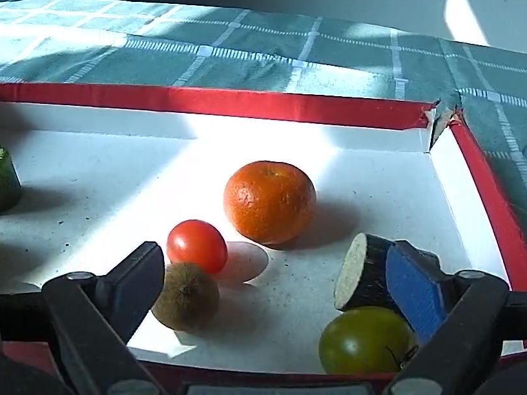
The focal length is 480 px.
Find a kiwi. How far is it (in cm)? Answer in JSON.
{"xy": [189, 300], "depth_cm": 17.7}
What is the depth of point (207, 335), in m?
0.188
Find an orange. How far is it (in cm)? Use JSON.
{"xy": [268, 198], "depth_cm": 22.5}
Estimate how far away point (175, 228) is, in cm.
21.1
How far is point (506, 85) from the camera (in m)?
0.447
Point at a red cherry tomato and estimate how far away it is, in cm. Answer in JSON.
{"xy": [192, 241], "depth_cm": 20.6}
